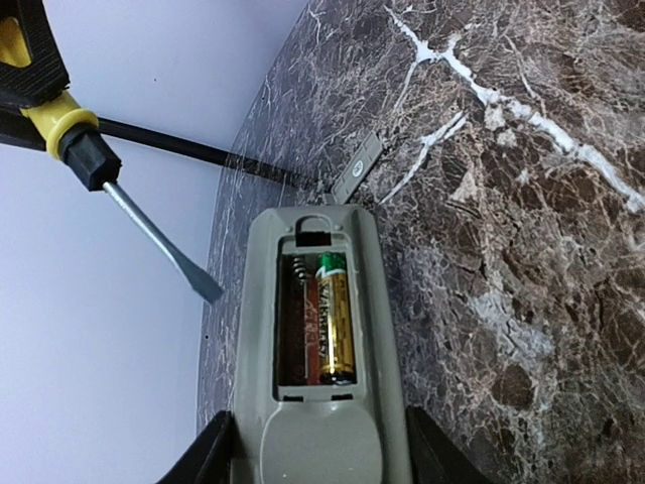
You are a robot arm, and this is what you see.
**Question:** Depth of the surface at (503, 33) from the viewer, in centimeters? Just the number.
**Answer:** 12.7

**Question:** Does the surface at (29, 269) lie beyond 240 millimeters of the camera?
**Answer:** Yep

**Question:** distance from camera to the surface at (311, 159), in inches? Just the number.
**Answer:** 12.0

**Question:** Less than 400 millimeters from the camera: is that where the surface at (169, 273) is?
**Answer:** Nope

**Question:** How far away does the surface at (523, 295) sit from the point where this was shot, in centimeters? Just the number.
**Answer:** 10.5

